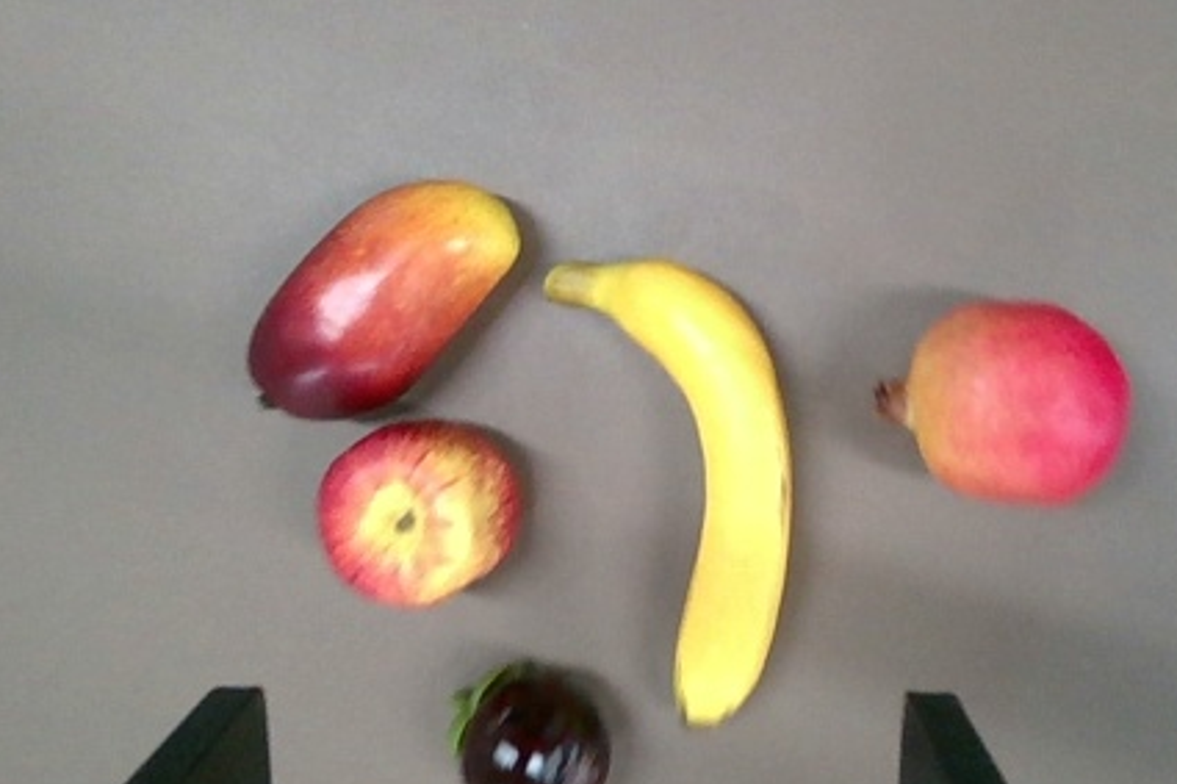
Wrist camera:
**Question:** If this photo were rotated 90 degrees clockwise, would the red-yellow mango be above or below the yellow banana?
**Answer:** above

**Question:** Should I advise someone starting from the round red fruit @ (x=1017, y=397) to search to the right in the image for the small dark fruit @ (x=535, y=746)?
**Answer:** no

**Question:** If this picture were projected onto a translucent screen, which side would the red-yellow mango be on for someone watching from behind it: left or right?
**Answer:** right

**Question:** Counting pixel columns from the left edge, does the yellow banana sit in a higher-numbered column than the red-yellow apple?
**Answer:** yes

